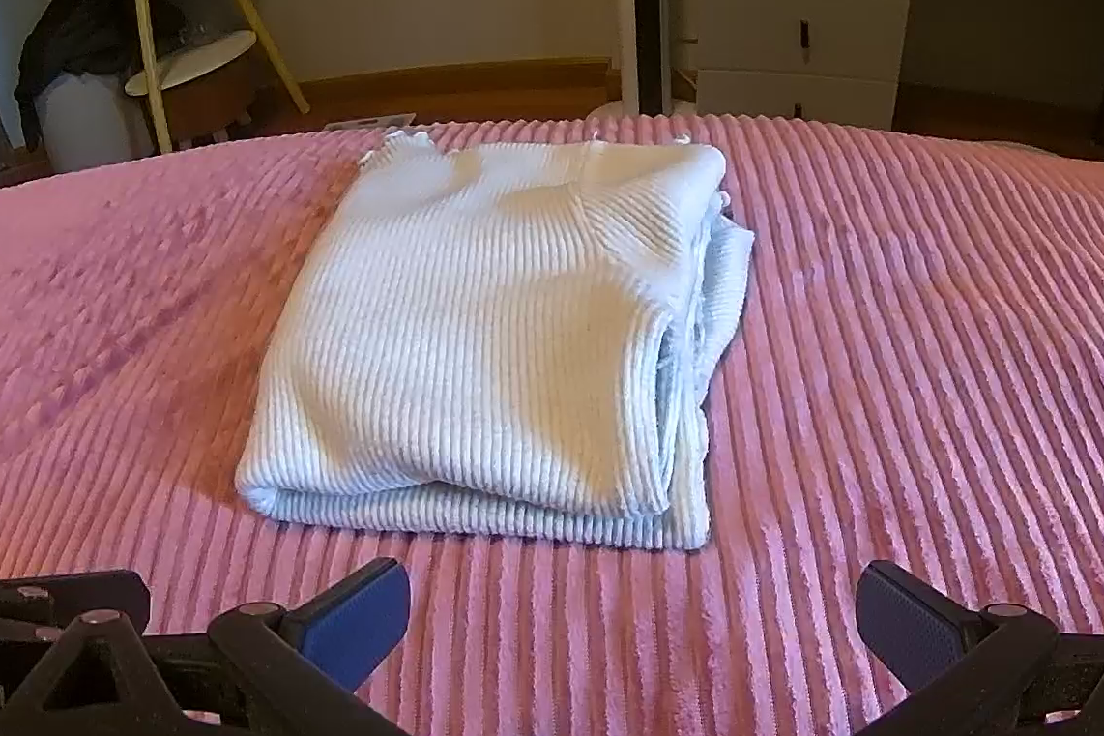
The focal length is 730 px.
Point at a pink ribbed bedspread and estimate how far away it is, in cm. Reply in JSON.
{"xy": [1085, 392], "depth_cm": 30.4}
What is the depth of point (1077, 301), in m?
0.350
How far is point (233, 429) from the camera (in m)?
0.305
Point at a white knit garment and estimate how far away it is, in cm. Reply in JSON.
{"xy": [505, 331], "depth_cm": 27.7}
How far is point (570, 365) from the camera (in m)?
0.260
